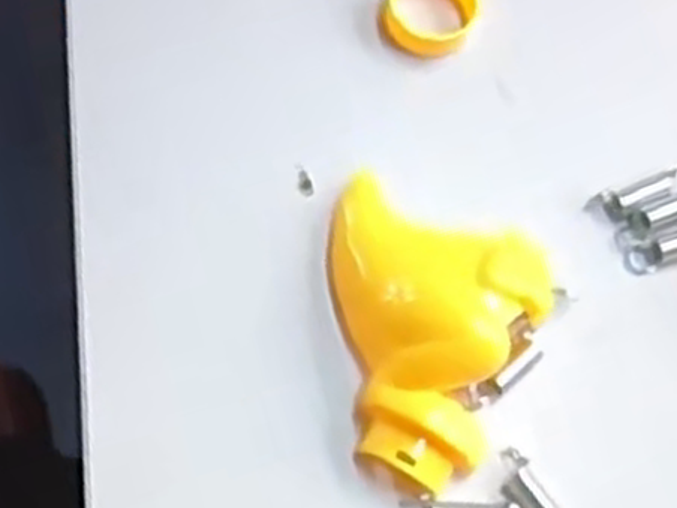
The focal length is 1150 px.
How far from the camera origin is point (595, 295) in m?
0.304

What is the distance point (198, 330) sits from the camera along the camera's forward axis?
0.975ft

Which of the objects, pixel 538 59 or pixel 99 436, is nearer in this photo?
pixel 99 436

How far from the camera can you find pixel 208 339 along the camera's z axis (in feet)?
0.974

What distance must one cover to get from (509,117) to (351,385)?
0.295 ft

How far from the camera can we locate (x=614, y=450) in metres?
0.294

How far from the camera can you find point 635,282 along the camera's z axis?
30.9cm

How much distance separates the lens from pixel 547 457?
0.291 m

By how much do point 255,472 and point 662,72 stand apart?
0.167 meters

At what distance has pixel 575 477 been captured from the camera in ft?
0.953

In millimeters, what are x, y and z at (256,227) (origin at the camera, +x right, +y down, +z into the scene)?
(-22, -7, 304)

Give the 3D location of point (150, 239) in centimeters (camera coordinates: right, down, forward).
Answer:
(-5.0, -0.4, 30.1)

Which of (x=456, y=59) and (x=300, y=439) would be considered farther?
(x=456, y=59)

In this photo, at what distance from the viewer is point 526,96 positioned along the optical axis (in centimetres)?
32.8

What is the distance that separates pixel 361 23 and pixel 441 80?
1.09 inches

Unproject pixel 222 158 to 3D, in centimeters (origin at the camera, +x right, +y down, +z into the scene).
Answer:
(-3.2, -2.6, 30.9)

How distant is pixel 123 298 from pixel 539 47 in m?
0.141

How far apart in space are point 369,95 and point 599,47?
0.240ft

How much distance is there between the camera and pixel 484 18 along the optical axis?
332mm

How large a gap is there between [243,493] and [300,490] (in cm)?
1.4

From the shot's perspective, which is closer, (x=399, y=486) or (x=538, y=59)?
(x=399, y=486)
